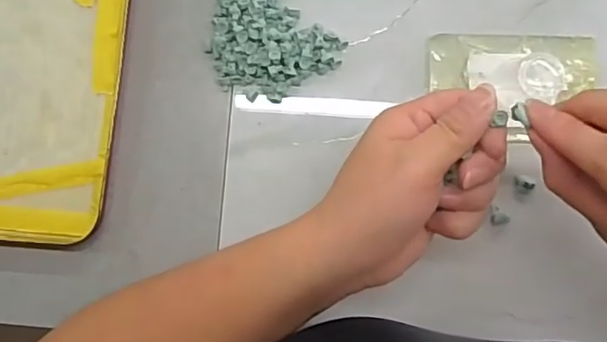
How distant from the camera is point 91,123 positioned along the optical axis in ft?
1.218

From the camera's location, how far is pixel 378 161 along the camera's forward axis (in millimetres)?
266

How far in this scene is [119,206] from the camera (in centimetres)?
37.0

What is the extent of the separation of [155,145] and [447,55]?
201 mm

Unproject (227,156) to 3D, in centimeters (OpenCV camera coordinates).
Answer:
(-5.0, -1.0, 37.1)

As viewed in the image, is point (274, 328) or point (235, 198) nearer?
point (274, 328)

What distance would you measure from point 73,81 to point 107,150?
0.055 metres

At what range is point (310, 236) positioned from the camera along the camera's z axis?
0.913 feet

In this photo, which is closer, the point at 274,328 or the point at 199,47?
the point at 274,328

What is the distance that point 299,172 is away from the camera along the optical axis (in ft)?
1.222

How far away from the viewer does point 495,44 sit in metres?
0.359

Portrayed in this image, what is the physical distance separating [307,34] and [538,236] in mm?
196

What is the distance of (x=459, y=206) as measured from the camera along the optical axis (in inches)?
11.28

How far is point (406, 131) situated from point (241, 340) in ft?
0.443

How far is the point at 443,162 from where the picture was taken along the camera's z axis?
0.886ft

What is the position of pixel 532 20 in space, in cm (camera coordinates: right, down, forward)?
(15.1, -10.0, 36.5)

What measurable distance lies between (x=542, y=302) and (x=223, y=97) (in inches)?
9.53

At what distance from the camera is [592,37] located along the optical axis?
361 millimetres

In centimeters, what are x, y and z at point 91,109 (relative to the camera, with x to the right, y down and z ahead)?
(-14.2, -4.1, 37.1)

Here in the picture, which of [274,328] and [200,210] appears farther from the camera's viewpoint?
[200,210]

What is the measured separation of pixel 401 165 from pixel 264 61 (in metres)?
0.136
